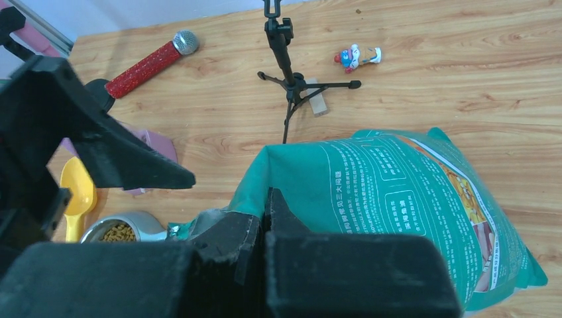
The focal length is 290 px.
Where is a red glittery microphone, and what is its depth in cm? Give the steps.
Position in the image: (182, 46)
Endpoints: (108, 93), (195, 35)
Size in pixels = sqrt((195 - 108)^2 + (93 - 35)^2) = 105 px
True size ≈ 23.4 cm
Depth = focal length * true size / size in pixels = 290 * 23.4 / 105 = 64.6 cm
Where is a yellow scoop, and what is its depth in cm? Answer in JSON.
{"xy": [77, 181], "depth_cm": 55.7}
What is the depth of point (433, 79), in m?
0.480
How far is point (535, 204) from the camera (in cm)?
38.0
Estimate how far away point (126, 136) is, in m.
0.196
